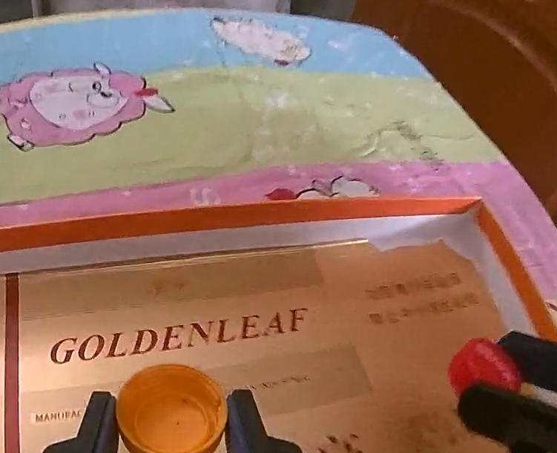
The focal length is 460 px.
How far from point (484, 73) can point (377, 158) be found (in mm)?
482

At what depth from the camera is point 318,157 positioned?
0.298 metres

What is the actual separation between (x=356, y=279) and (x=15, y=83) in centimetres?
27.9

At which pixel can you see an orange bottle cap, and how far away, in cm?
(169, 416), 10.9 cm

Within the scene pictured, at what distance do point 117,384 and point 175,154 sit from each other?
0.149 meters

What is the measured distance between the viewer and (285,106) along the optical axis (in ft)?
1.090

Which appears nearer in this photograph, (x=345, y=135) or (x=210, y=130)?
(x=210, y=130)

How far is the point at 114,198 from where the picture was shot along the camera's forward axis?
23.3 centimetres

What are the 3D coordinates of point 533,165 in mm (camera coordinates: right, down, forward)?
(386, -100, 603)

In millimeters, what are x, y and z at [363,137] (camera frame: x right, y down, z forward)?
(65, -66, 332)

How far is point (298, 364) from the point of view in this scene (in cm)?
18.9

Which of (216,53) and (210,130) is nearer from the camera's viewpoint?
(210,130)

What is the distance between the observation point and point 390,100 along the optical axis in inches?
15.29

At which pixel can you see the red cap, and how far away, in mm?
[483,366], 144 mm

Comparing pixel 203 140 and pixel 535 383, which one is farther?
pixel 203 140

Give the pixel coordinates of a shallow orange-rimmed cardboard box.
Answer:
(179, 223)

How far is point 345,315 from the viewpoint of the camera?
8.40 inches

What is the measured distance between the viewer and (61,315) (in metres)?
0.176

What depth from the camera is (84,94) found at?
296 millimetres

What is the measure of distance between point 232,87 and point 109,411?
11.08 inches
